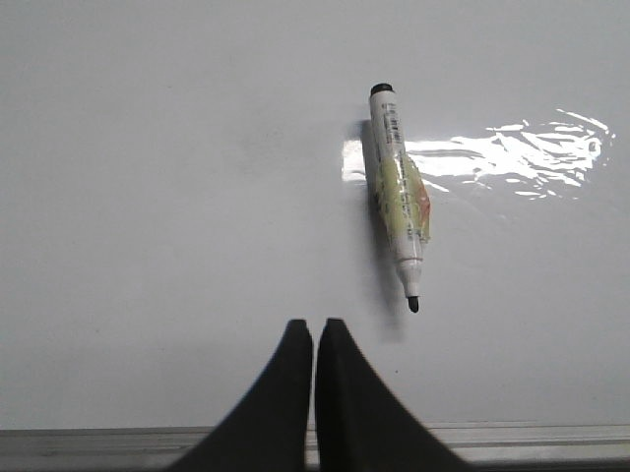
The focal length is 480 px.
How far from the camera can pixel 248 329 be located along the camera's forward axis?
0.251 meters

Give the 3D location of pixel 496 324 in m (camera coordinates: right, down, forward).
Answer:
(0.095, 0.057, 0.255)

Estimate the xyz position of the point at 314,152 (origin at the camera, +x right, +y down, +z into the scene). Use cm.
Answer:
(-0.1, -3.8, 28.8)

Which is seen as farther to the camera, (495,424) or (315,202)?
(315,202)

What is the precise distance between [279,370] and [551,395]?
0.686 ft

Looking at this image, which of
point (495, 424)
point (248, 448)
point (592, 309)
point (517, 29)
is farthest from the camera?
point (517, 29)

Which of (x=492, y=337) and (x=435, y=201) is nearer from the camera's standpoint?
(x=492, y=337)

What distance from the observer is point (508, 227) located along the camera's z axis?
275 mm

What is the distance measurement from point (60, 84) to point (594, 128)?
1.071ft

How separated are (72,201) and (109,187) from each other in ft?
0.069

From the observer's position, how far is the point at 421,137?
0.293 meters

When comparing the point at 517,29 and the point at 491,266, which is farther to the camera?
the point at 517,29

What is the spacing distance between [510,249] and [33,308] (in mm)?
255

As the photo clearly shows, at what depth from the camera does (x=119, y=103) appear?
0.295 m

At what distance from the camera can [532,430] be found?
236 millimetres

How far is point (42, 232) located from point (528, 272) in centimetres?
26.4

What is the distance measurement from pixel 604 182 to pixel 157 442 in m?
0.281

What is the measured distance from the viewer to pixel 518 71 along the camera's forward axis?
0.312 m

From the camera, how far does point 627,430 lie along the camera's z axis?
23.8 cm

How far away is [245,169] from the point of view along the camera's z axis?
28.3 cm

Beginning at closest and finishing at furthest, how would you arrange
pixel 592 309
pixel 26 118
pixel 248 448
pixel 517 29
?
pixel 248 448, pixel 592 309, pixel 26 118, pixel 517 29

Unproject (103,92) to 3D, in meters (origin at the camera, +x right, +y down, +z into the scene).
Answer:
(-0.129, -0.075, 0.298)

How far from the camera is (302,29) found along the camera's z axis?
0.318m
